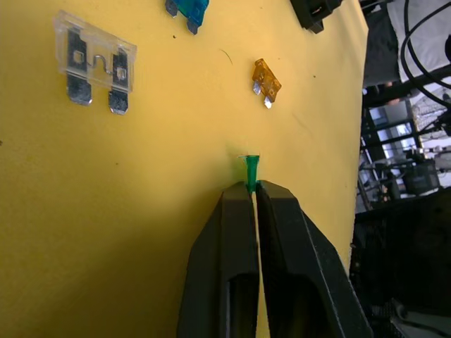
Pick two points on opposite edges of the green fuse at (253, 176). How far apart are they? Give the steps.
Actual size ≈ 1.2 cm
Endpoints: (251, 156), (255, 189)
Size in pixels = √((255 - 251)² + (189 - 156)²) = 33 px
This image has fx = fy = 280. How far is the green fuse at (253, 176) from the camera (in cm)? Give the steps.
Depth = focal length × actual size / size in pixels = 280 × 1.2 / 33 = 10.2 cm
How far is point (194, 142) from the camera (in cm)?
8.9
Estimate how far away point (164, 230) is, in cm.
7.3
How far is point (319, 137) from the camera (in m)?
0.18
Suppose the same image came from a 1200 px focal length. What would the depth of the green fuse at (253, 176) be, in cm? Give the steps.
Depth = focal length × actual size / size in pixels = 1200 × 1.2 / 33 = 43.6 cm
